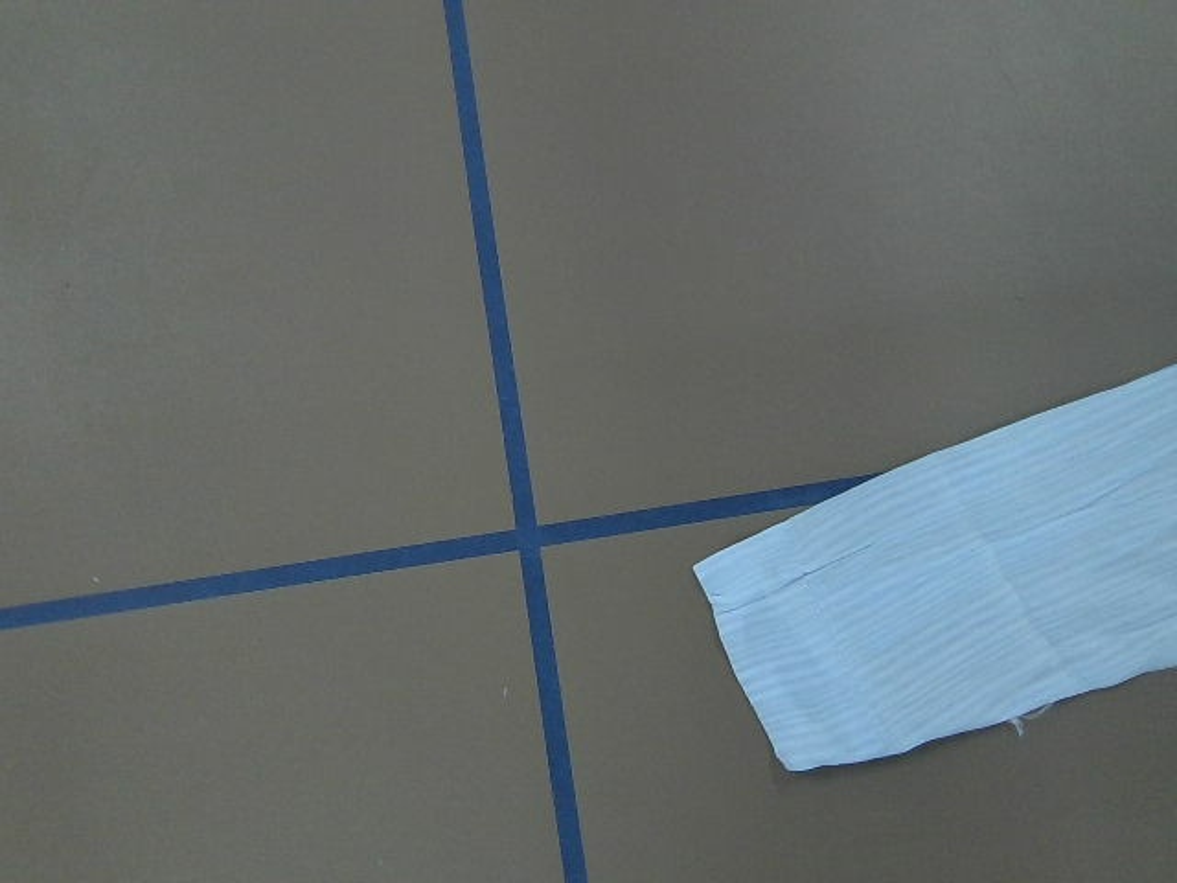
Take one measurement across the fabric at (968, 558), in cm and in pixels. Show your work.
True size ≈ 12.2 cm
Opposite edges: (931, 455), (1024, 713)
Apparent size = √((1024 - 931)² + (713 - 455)²) = 274 px
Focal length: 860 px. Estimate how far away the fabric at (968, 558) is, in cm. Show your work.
Distance = focal length · true size / apparent size = 860 · 12.2 / 274 = 38.3 cm
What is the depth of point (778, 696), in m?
0.383
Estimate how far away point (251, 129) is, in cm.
43.4
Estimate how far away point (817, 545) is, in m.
0.396
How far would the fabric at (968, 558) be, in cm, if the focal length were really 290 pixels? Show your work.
Distance = focal length · true size / apparent size = 290 · 12.2 / 274 = 12.9 cm
